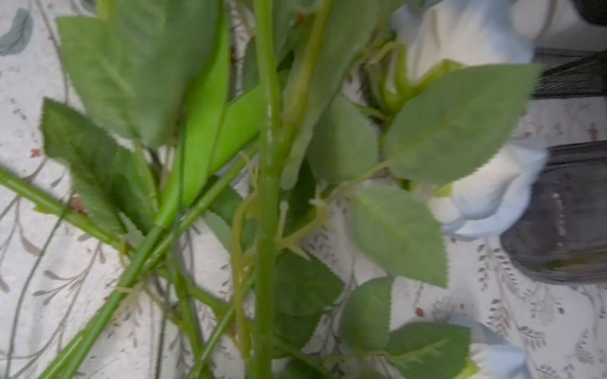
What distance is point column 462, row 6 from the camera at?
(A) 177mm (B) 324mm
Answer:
(A)
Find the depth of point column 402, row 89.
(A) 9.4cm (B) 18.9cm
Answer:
(B)
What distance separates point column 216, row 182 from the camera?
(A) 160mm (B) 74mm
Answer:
(A)
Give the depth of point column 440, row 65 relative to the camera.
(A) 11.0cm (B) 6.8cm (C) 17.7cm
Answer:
(C)
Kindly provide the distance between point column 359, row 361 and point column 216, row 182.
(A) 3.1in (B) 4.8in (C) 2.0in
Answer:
(B)
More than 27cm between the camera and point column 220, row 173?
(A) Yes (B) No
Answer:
(B)
